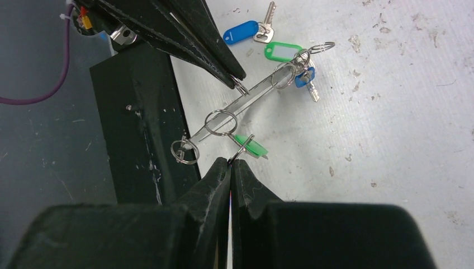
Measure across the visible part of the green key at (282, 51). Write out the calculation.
True span ≈ 2.2 cm
Opposite edges: (281, 61), (284, 43)
Apparent span = √((284 − 281)² + (61 − 43)²) = 18 px
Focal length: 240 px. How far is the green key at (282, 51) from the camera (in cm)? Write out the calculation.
Distance from the camera = focal length × true span ÷ apparent span = 240 × 2.2 ÷ 18 = 29.3 cm
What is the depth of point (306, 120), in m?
0.284
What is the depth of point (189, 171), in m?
0.323
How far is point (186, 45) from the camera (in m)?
0.142
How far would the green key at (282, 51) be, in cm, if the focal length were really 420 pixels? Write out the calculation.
Distance from the camera = focal length × true span ÷ apparent span = 420 × 2.2 ÷ 18 = 51.3 cm
